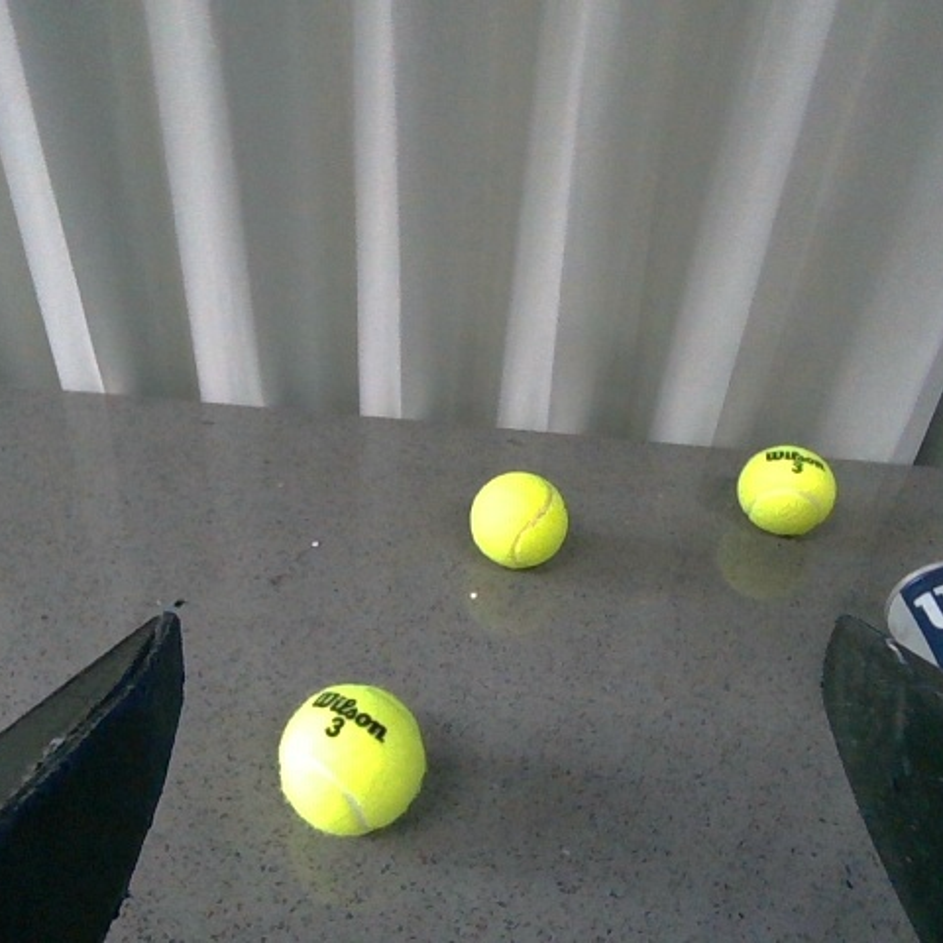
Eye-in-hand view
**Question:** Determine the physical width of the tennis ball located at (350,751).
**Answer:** About 67 mm.

